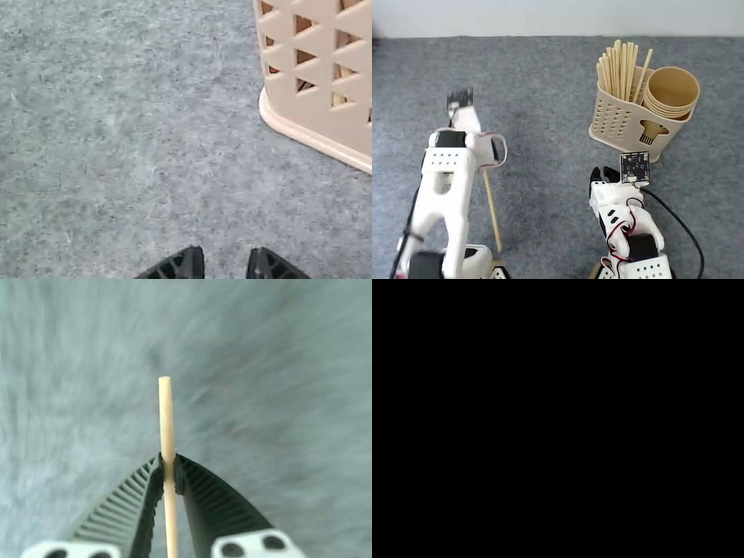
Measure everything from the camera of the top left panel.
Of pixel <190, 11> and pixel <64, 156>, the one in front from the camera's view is pixel <64, 156>.
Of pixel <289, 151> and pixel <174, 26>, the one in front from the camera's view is pixel <289, 151>.
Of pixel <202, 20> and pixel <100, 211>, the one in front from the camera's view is pixel <100, 211>.
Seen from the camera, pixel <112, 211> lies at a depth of 8.3 inches.
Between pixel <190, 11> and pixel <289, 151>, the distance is 4.3 inches.
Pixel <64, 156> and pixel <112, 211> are 1.6 inches apart.
